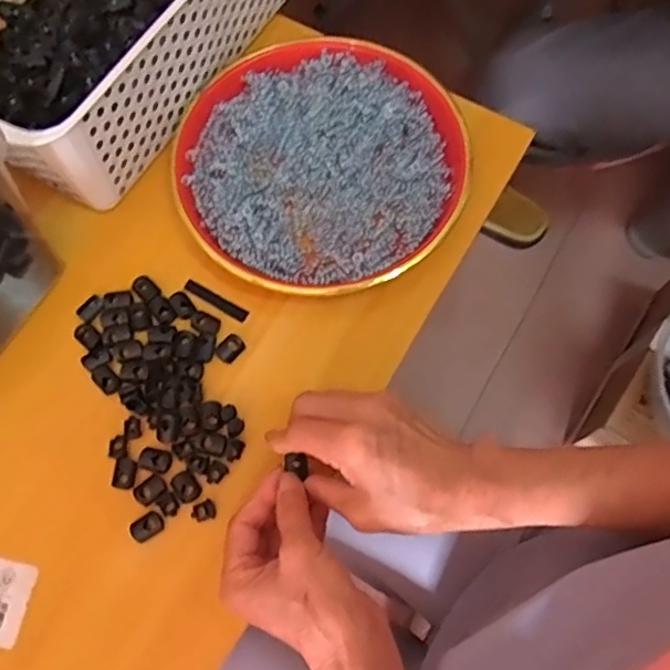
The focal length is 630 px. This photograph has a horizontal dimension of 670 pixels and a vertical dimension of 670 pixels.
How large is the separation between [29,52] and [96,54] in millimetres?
51

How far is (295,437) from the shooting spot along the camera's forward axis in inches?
14.39

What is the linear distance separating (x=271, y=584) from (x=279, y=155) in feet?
1.01

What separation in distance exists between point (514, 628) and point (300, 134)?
369 millimetres

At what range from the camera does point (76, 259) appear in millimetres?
477

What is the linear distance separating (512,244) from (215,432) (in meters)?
0.69

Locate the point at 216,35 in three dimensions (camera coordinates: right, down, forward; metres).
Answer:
(-0.091, -0.228, 0.482)

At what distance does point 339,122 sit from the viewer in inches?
19.18

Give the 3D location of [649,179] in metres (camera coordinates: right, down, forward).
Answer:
(0.466, -0.230, 0.936)

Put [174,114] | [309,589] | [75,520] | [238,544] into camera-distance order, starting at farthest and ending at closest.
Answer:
[174,114], [75,520], [238,544], [309,589]

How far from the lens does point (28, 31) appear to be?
19.49 inches

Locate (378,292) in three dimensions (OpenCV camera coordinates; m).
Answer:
(0.031, -0.030, 0.453)

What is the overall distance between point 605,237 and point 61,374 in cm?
87.6

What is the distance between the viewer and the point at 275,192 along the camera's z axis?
1.567ft

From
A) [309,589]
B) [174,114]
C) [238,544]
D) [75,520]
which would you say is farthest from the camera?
[174,114]

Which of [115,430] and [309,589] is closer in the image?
[309,589]

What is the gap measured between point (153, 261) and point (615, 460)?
343 mm

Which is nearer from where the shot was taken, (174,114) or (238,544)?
(238,544)

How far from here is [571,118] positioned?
2.246 ft

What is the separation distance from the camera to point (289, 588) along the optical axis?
33.6cm

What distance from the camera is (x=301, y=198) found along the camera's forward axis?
1.563 feet

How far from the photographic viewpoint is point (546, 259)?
101.7 cm

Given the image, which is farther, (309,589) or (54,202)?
(54,202)
